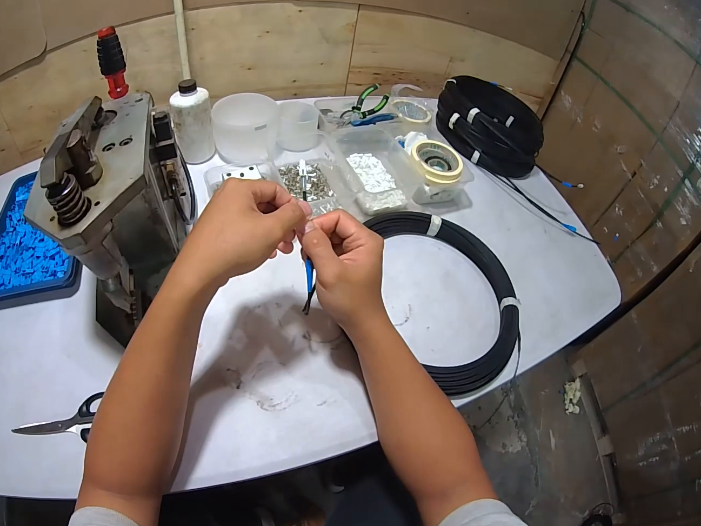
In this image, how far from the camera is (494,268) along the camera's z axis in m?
0.52

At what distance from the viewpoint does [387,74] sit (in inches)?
36.56

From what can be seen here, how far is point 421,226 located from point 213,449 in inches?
17.74

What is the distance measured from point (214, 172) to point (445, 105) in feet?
1.81

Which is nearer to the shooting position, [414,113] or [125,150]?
[125,150]

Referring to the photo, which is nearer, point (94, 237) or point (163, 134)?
point (94, 237)

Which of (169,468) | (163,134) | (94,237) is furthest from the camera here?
(163,134)

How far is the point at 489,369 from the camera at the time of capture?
1.371 feet

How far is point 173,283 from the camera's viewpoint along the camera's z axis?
0.749ft

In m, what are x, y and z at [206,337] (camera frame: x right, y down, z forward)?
(-0.182, 0.095, 0.389)

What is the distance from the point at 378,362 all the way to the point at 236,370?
17.7 cm

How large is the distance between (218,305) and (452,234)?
1.275 ft

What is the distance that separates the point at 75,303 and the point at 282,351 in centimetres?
32.8

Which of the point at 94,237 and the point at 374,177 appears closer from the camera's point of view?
the point at 94,237

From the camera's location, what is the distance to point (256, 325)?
41.6 cm

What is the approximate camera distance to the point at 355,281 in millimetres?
304

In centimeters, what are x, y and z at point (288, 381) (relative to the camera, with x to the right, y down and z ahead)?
(-7.3, 14.3, 37.9)

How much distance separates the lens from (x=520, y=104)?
763 millimetres

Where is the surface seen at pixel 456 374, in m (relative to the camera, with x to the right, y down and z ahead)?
(0.139, 0.137, 0.393)

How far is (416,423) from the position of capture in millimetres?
307

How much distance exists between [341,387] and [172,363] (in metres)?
0.21

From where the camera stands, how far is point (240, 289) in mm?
441

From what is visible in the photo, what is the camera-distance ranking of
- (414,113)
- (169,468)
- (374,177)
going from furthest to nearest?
1. (414,113)
2. (374,177)
3. (169,468)
